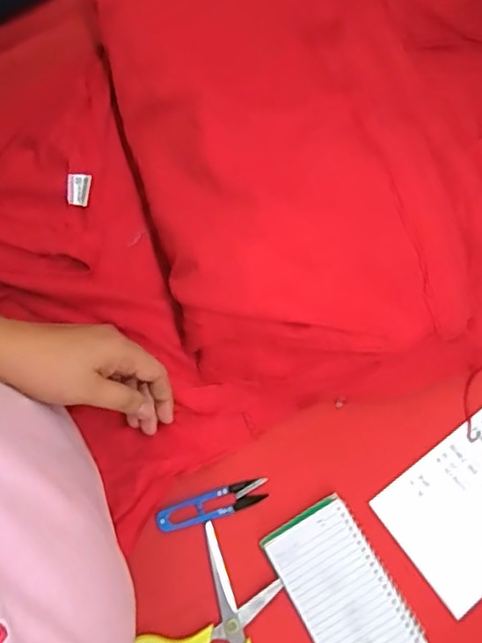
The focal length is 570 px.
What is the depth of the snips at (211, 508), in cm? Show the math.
Endpoints: (154, 519), (264, 484)
Actual size ≈ 10.6 cm
Size in the image = √((264 - 154)² + (519 - 484)²) = 115 px
Depth = focal length · actual size / size in the image = 570 · 10.6 / 115 = 52.5 cm
